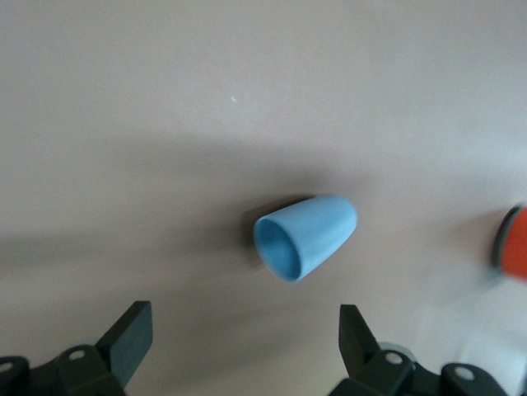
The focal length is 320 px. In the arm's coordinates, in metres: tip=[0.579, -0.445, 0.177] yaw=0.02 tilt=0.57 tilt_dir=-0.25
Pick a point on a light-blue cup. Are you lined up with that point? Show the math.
Light-blue cup: pixel (295, 237)
Where the gripper would land: (160, 232)
Error right in the image: about 0.109 m
Error up in the image: about -0.007 m
Image right, in the arm's axes = (cos(yaw), sin(yaw)) = (cos(0.02), sin(0.02)) = (1.000, 0.020)
Image up, in the arm's axes = (-sin(yaw), cos(yaw)) = (-0.020, 1.000)
Move = error right * image right + error up * image up = 0.109 * (1.000, 0.020) + (-0.007) * (-0.020, 1.000) = (0.109, -0.005) m
New position = tip + move = (0.579, -0.445) + (0.109, -0.005) = (0.688, -0.450) m
Distance to move = sqrt(0.109^2 + (-0.005)^2) = 0.109 m
Lined up (within 0.02 m)? 0.109 >= 0.02, so no
